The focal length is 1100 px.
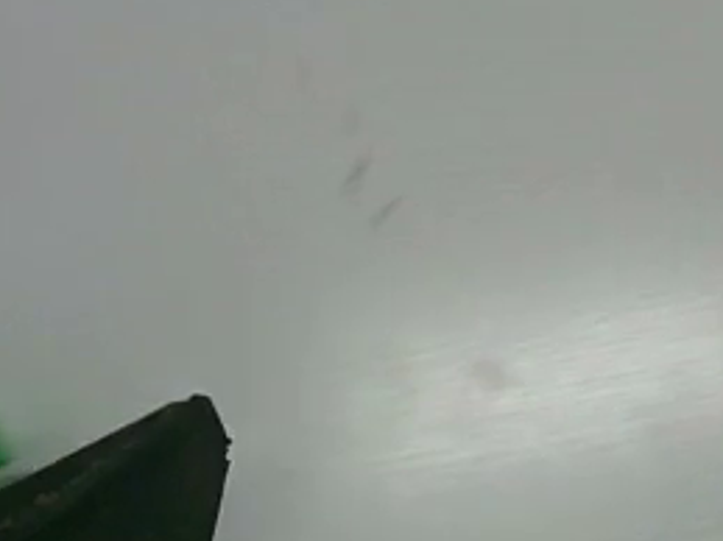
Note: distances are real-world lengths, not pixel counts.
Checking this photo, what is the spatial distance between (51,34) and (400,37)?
0.394 ft

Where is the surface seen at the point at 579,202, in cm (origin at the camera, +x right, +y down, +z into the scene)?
(8.5, -2.7, 42.1)

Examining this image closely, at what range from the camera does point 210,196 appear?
0.399 metres

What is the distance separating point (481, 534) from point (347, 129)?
0.510ft

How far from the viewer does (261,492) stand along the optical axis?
15.15 inches

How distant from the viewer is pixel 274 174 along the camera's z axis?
404 mm

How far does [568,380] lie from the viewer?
1.342 feet

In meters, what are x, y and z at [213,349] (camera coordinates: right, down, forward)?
(-0.049, 0.027, 0.390)

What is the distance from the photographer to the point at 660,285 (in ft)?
1.383

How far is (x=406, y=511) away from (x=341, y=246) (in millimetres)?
97

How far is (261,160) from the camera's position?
40.3cm

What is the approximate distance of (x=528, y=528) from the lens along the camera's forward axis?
0.397m

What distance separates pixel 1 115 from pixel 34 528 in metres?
0.307

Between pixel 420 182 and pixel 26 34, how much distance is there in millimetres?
141

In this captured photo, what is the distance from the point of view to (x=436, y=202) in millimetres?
412

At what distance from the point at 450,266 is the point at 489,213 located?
2.6 cm

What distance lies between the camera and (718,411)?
41.7 centimetres

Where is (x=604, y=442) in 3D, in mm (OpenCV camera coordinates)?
(92, 65, 407)
